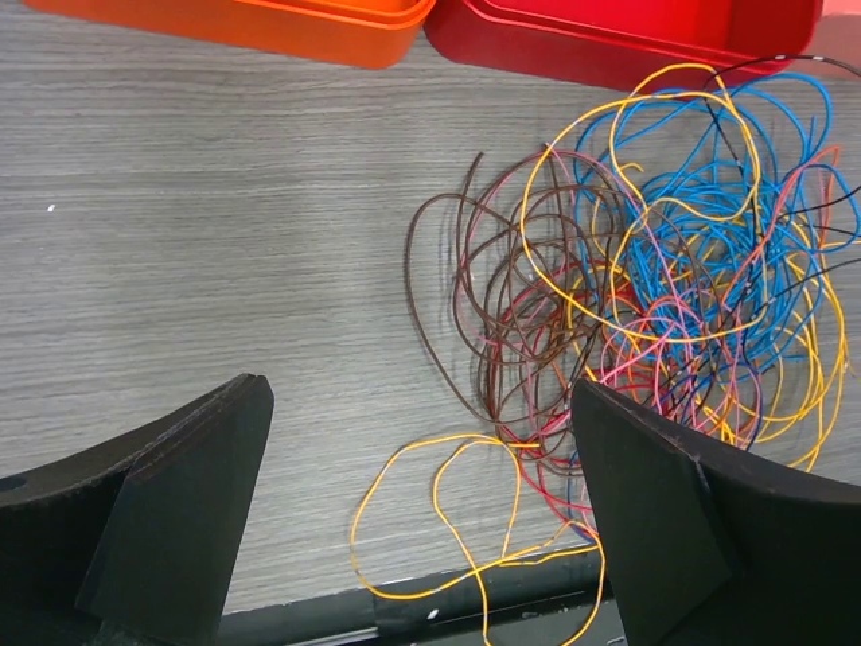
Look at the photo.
The orange tray seen at (312, 30) lies ahead of the gripper tips, along the gripper axis, by 15 cm.
The red tray seen at (606, 43) lies roughly 19 cm from the fingertips.
Seen from the wrist camera, the orange tray seen at (312, 30) is offset from the fingertips by 5 cm left.
